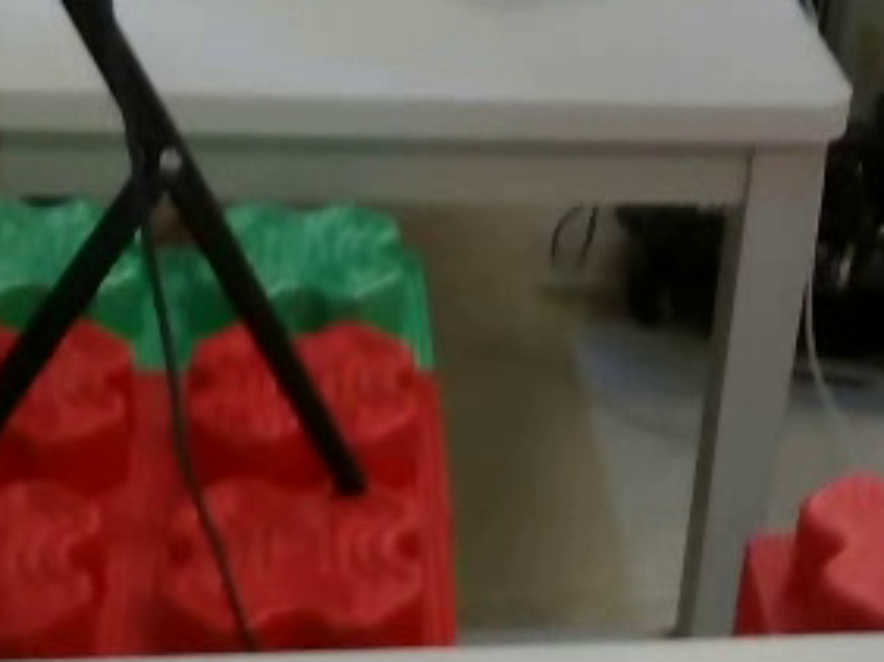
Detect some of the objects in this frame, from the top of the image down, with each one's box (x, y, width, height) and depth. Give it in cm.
1. red plastic block: [188, 323, 241, 163]; 99.2 cm
2. red plastic block: [163, 480, 270, 173]; 86.2 cm

